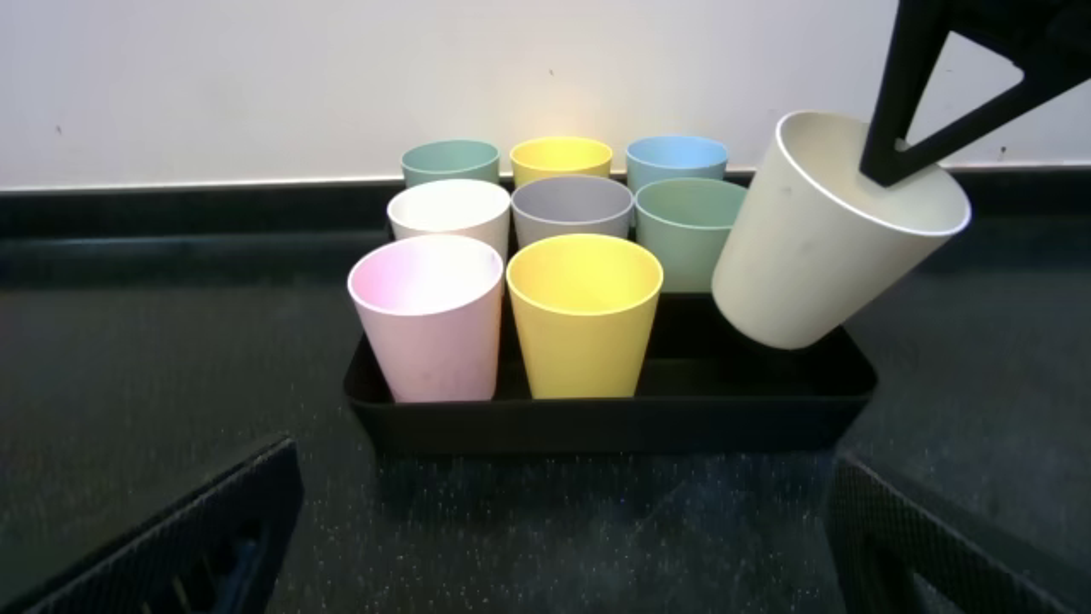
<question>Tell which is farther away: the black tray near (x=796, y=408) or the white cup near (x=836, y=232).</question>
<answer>the black tray</answer>
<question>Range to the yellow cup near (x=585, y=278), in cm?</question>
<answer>33.5 centimeters</answer>
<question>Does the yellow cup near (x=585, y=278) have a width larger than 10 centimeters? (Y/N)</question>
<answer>N</answer>
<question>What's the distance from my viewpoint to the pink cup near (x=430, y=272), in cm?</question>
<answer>32.9 centimeters</answer>
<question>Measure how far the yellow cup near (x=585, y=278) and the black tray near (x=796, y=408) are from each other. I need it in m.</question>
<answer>0.135 meters</answer>
